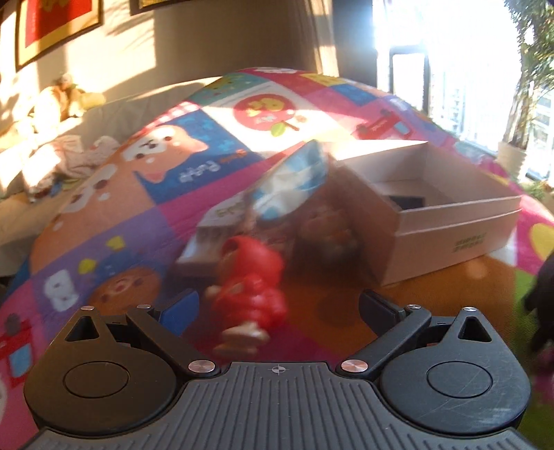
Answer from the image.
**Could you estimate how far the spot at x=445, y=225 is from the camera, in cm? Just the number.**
17.7

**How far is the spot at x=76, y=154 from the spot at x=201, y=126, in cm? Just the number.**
74.5

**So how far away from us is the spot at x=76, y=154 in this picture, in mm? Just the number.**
766

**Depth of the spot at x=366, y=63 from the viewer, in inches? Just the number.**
40.5

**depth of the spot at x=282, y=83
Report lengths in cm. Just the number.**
54.9

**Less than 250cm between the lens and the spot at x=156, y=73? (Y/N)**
Y.

